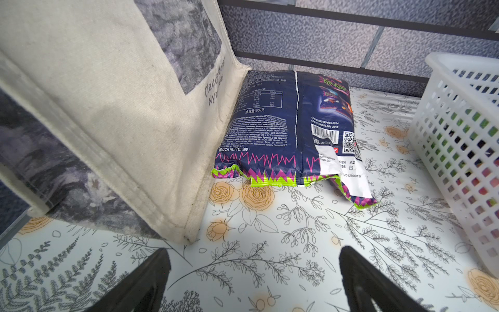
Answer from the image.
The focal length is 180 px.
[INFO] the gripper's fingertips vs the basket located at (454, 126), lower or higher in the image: lower
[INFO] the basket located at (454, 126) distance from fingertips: 10 in
